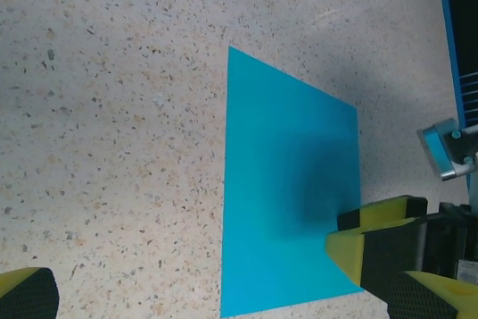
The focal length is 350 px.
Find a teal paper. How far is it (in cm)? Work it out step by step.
Pixel: (292, 136)
Edge pixels: (290, 77), (290, 304)
Apparent size = 304 - 77 = 227 px
True size ≈ 18.7 cm
Depth = focal length × true size / apparent size = 350 × 18.7 / 227 = 28.8 cm
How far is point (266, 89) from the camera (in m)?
0.281
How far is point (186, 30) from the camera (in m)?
0.233
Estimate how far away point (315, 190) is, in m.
0.307
